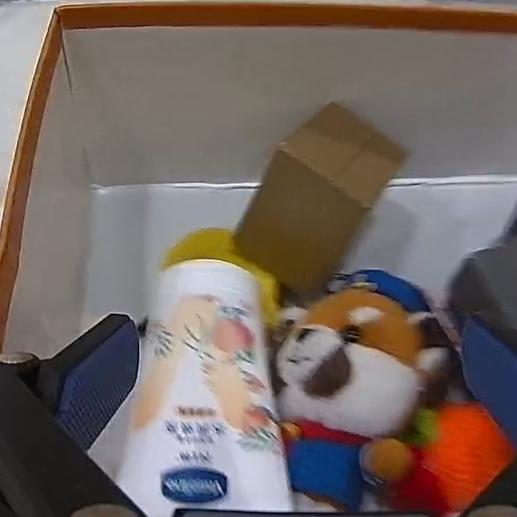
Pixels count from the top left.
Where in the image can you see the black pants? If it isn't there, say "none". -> none
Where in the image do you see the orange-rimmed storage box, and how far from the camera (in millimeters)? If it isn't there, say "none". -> <482, 18>, 281 mm
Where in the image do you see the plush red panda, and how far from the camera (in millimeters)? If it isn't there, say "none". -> <354, 358>, 227 mm
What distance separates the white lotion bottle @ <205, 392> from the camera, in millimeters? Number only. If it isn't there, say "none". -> 215
